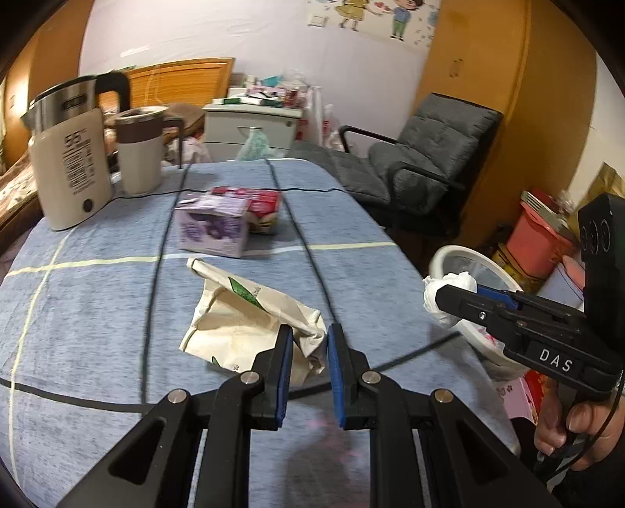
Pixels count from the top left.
**What's the camera depth reading for the crumpled cream paper bag seen at <242, 321> (inches)? No need to be exact. Don't use digits.**
Five inches.

**Which of pixel <252, 425> and pixel <214, 294> is the camera farther from?**
Pixel <214, 294>.

**Tell me the distance from the viewpoint to pixel <391, 301>. In inches, please. No need to be exact. Don't use digits.**
Ten inches.

**Quick one: pixel <138, 111> nearer the lens than pixel <306, 126>? Yes or no?**
Yes.

**what is distance of pixel <491, 394> to the camera
In inches, please. No need to be exact. Don't use digits.**
Seven inches.

**How far into the scene is pixel <374, 166>, counting from the camera (inches)? No need to be exact. Don't use digits.**
Thirty-one inches.

